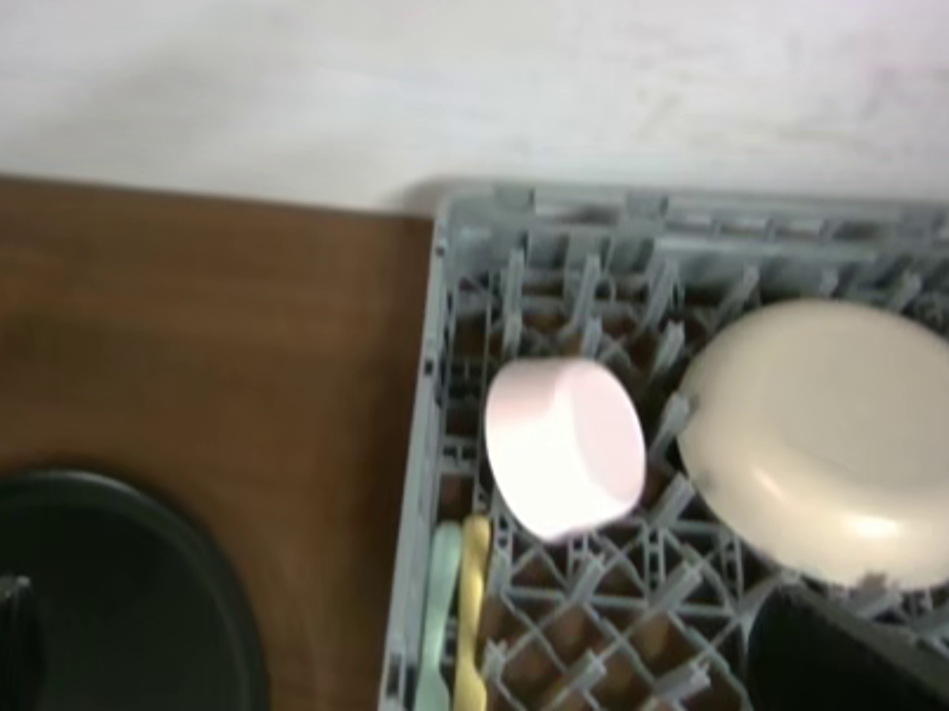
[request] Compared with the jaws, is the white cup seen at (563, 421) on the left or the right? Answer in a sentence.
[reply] Pretty sure it's right.
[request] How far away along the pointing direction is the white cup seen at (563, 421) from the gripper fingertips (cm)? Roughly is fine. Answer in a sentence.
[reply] I'd say 32 cm.
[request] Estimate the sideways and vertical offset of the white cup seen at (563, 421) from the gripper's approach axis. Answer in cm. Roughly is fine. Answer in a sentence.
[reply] It's 10 cm right and 16 cm down in the gripper's frame.
